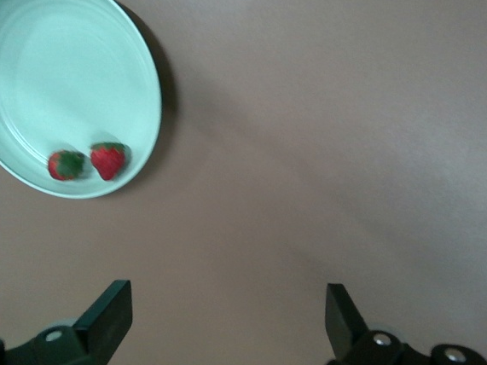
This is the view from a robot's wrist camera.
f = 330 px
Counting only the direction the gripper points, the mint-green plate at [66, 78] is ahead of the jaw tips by 161 mm.
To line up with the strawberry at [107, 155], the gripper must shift left.
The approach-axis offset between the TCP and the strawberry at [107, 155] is 147 mm.
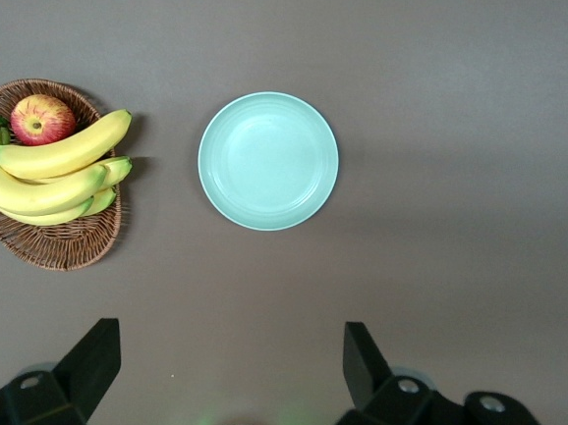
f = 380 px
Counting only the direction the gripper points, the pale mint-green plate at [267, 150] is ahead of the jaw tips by 405 mm.
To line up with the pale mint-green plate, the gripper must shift right.
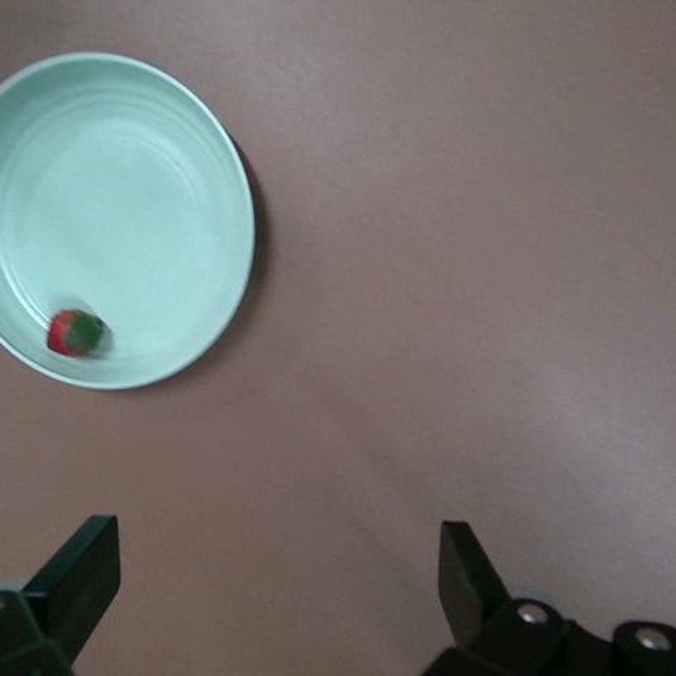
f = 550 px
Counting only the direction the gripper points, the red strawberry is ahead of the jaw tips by 179 mm.
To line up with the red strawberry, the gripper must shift left.
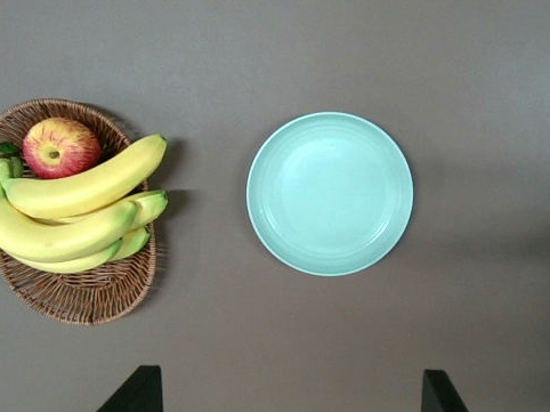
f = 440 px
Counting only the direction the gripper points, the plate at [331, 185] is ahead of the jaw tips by 394 mm.
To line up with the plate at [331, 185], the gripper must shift right.
